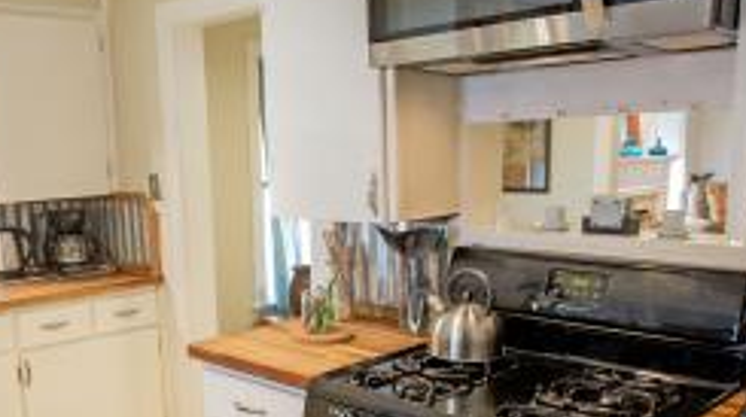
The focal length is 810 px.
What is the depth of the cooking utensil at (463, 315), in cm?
209.8
